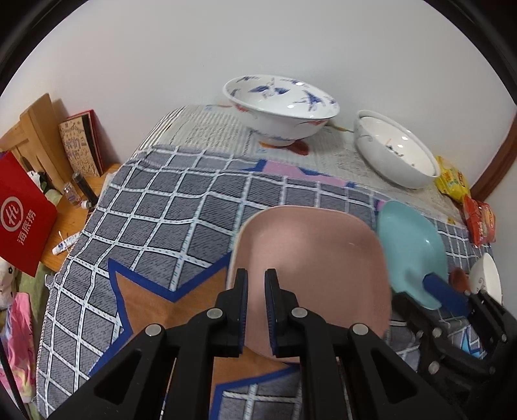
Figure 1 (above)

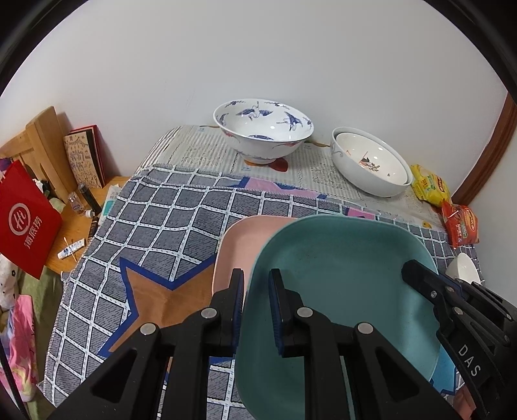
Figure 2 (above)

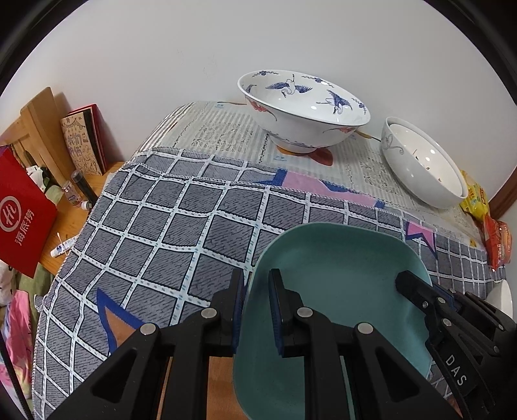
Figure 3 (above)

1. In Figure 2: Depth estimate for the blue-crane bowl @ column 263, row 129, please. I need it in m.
0.392 metres.
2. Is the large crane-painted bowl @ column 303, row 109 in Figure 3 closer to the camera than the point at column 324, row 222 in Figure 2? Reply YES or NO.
NO.
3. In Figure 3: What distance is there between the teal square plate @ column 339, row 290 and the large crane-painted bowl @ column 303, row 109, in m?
0.288 metres.
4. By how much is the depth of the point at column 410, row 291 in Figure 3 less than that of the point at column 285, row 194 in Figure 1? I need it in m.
0.119 metres.
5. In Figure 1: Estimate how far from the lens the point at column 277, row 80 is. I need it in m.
0.303 metres.
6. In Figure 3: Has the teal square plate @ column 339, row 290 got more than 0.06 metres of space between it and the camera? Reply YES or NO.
YES.
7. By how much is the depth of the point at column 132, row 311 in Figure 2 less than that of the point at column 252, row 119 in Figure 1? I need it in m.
0.064 metres.
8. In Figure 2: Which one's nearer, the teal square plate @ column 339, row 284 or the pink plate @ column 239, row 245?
The teal square plate.
